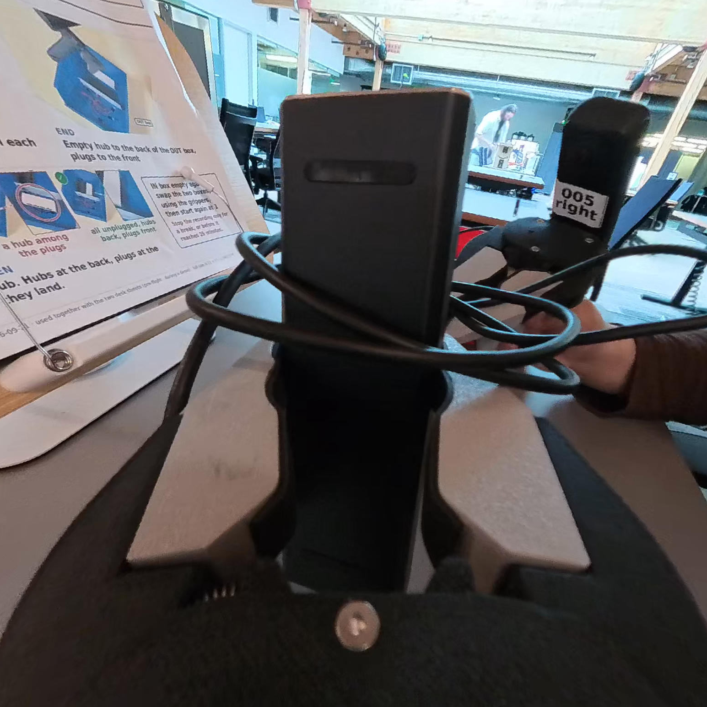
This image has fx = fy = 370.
Operator: Taking the spot at (346, 347) as the closer one, how much farther is the spot at (630, 287), in cm?
Robot: approx. 362.0 centimeters
Operator: What's the distance from my viewpoint to the spot at (592, 509), in cm?
Robot: approx. 6.7 centimeters
Operator: What depth would a depth sensor at the camera report for the spot at (133, 484), in cm?
Robot: approx. 7.4 centimeters
Operator: distance from the spot at (22, 553) to the spot at (633, 236), in cm?
Robot: approx. 607.5 centimeters
Operator: Say how much deeper the spot at (633, 236) sits than the spot at (161, 525). [cm]
Robot: approx. 462.5 centimeters
Operator: Checking: how far is the spot at (22, 553) from my camera right now, in cm?
Robot: approx. 19.0 centimeters
